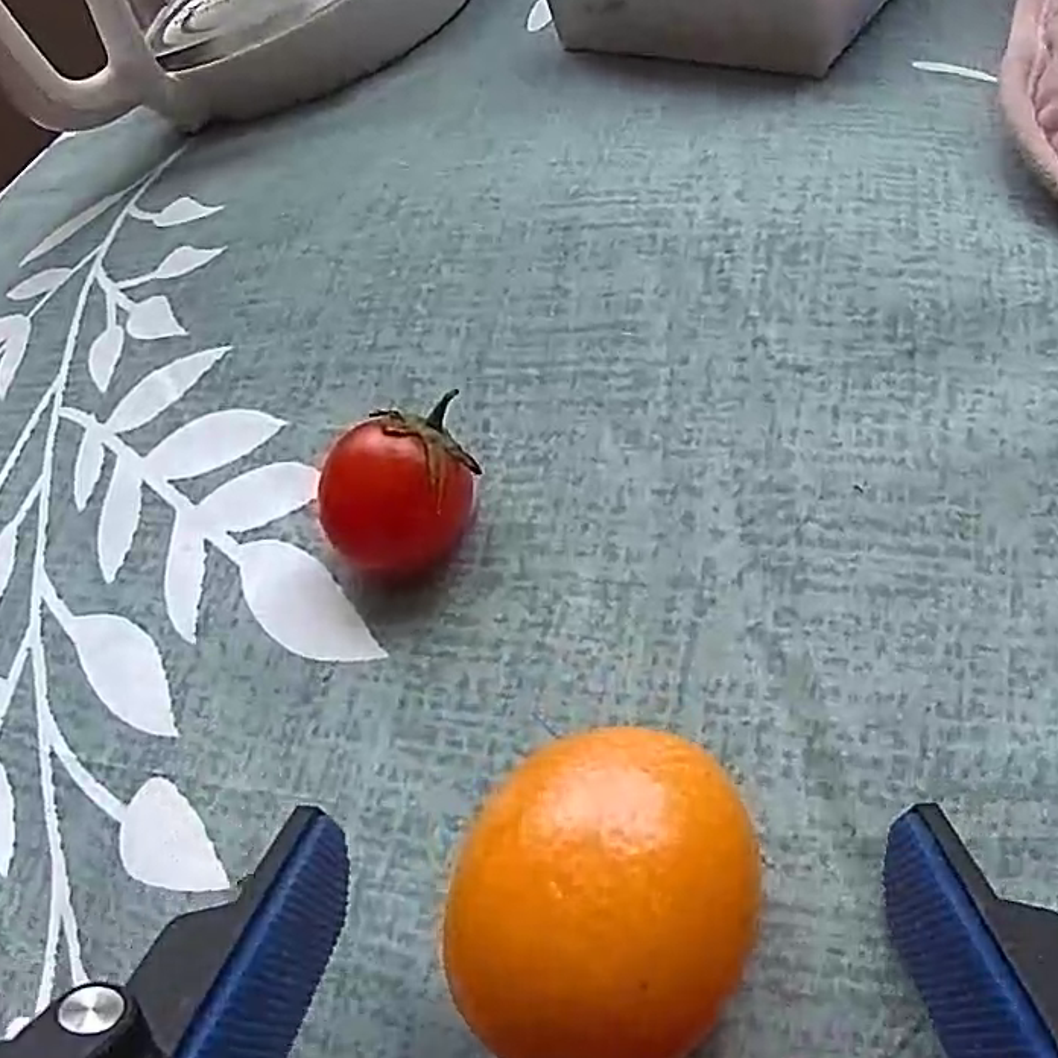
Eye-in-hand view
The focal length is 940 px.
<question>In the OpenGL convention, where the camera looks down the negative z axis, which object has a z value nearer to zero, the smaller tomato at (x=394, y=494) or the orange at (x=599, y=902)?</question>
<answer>the orange</answer>
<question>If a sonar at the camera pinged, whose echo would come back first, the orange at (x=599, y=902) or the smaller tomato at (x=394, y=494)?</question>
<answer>the orange</answer>
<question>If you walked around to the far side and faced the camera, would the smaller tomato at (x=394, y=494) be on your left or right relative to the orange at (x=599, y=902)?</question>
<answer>right</answer>
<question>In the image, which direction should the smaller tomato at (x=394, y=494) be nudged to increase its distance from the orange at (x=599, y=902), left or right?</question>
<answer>left</answer>
